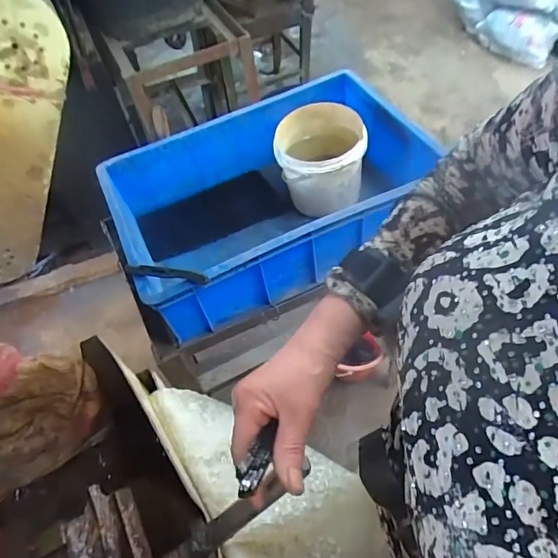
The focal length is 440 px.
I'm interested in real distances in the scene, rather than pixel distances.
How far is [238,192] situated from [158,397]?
1.726 feet

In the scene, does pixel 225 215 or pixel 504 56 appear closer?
pixel 225 215

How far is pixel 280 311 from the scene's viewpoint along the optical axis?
735 mm

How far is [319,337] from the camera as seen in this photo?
0.348 m

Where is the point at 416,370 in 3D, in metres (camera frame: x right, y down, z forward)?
(0.070, 0.046, 0.225)

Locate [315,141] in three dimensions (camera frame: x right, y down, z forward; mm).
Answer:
(72, -272, 874)

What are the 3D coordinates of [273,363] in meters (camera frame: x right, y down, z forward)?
(-0.005, 0.067, 0.352)

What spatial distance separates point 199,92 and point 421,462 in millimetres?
2130

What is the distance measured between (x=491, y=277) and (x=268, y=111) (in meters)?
0.728

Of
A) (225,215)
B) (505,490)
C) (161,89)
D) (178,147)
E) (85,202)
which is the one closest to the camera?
(505,490)

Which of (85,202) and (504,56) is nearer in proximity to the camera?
(85,202)

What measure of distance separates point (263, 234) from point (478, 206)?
1.847 feet

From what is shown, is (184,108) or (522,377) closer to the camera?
(522,377)

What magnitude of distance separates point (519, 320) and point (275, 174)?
81.4 cm

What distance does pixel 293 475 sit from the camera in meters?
0.305

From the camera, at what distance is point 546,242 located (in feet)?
0.661

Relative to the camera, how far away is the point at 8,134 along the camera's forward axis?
3.663ft

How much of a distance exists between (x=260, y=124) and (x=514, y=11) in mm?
2157

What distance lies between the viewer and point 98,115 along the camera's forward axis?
131.2 cm

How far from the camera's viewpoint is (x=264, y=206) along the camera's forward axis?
39.85 inches

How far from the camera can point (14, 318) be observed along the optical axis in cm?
156.5

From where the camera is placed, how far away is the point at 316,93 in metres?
0.881

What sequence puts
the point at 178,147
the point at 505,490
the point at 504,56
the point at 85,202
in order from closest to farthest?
1. the point at 505,490
2. the point at 178,147
3. the point at 85,202
4. the point at 504,56
